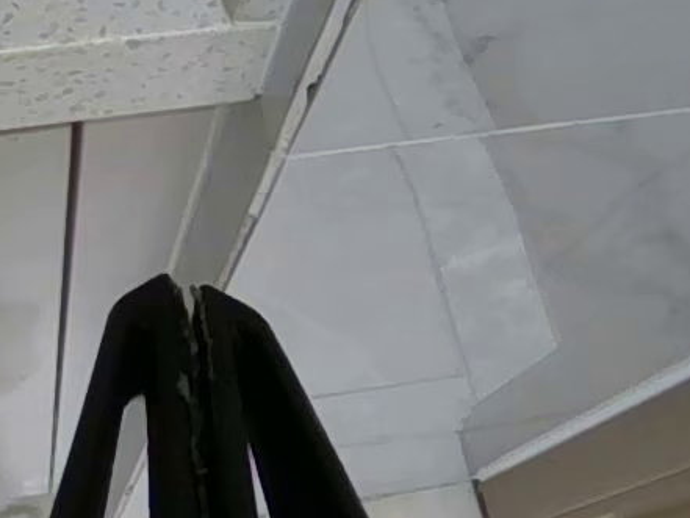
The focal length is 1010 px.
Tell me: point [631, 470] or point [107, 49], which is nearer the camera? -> Point [107, 49] is closer to the camera.
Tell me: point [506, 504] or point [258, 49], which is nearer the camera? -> Point [258, 49] is closer to the camera.
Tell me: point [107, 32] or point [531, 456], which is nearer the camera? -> Point [107, 32] is closer to the camera.
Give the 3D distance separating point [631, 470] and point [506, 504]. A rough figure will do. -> It comes to 22 cm.
